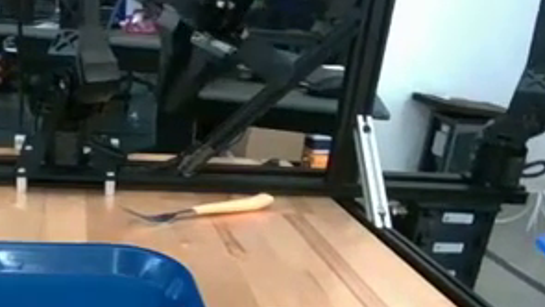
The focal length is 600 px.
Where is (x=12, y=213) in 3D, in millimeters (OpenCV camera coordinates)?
(-282, 63, 612)

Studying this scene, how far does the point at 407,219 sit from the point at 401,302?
34.2 cm

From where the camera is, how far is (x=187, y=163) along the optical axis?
31.22 inches

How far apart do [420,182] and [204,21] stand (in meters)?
0.472

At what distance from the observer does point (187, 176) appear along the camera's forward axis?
790 mm

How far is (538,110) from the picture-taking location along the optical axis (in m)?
0.866

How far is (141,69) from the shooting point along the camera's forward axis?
3.916 ft

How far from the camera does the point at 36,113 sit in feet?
2.307

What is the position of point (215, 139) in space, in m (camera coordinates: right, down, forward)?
(-0.079, -0.018, 0.811)

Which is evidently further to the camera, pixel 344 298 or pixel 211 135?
pixel 211 135

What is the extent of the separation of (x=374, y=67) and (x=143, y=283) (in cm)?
46.0

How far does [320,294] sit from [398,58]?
336.6cm

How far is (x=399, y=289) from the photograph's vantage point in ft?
1.924

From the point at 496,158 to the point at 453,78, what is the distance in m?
2.978

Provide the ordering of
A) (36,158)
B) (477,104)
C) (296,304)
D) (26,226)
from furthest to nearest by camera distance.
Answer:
(477,104), (36,158), (26,226), (296,304)

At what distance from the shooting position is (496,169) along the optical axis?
3.060 feet

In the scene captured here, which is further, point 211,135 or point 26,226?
point 211,135

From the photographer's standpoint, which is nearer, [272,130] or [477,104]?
[272,130]

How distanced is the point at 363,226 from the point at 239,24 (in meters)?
0.302

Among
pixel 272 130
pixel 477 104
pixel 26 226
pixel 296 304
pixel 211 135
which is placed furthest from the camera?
pixel 477 104

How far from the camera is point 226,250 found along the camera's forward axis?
0.608 metres

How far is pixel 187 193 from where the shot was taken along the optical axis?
0.773 meters

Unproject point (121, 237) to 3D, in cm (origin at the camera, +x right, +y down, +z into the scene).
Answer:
(-15.6, 8.6, 59.7)
